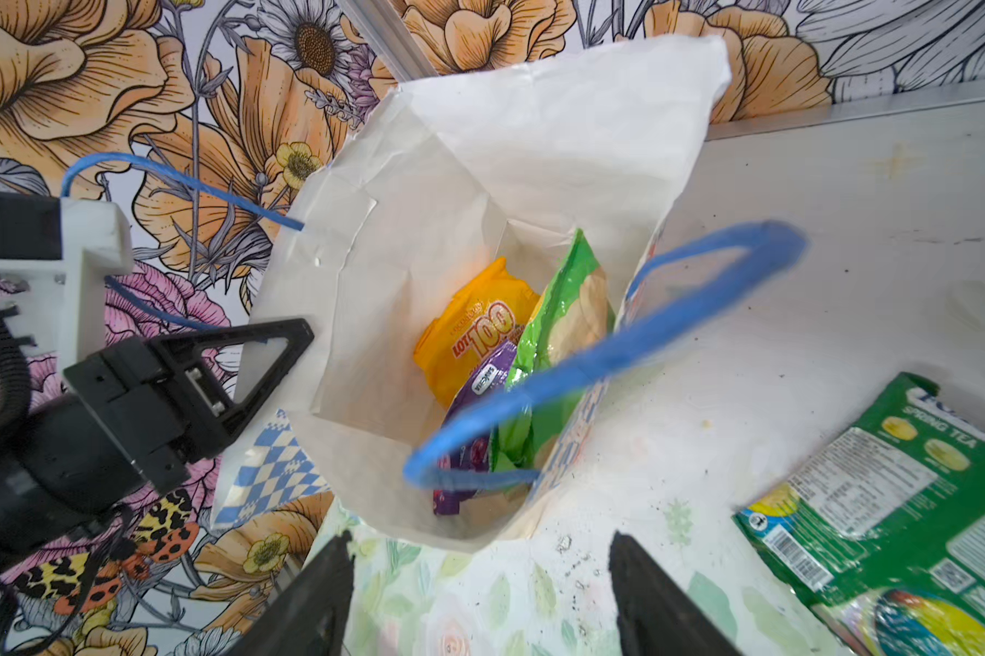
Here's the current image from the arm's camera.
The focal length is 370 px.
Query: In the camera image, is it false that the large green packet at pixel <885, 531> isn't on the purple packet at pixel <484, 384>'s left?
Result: no
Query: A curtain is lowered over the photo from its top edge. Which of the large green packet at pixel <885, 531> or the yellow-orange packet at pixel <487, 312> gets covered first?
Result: the yellow-orange packet
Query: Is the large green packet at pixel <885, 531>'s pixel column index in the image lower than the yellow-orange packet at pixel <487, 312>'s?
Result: no
